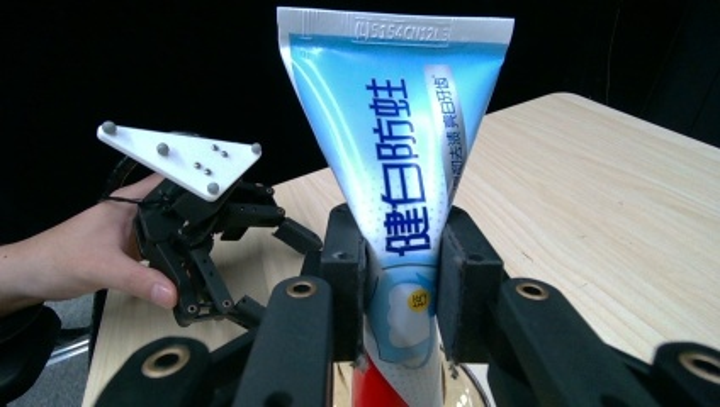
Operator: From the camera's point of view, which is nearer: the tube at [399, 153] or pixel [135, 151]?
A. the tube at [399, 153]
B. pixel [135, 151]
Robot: A
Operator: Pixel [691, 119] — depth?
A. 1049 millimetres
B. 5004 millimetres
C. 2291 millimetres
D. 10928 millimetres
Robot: A
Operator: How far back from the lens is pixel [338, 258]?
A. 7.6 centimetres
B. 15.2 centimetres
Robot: A
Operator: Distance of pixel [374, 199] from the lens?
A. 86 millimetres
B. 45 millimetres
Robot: A
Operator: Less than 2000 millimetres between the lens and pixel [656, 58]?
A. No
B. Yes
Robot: B
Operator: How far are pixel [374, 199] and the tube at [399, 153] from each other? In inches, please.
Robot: 0.5 inches
